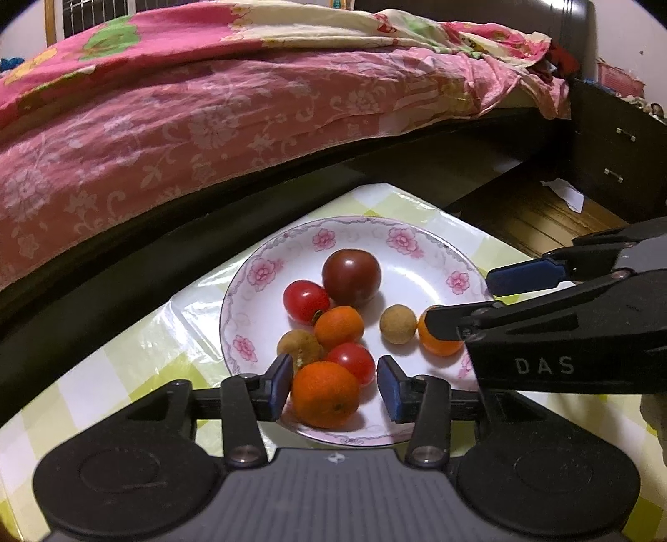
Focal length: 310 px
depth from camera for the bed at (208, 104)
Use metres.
0.200 m.
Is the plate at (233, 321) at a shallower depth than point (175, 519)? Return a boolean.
False
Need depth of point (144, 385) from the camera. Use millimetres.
182 mm.
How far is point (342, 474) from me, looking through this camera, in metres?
0.051 m.
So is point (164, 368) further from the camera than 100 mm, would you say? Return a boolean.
True
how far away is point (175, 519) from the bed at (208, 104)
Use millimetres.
257 mm.
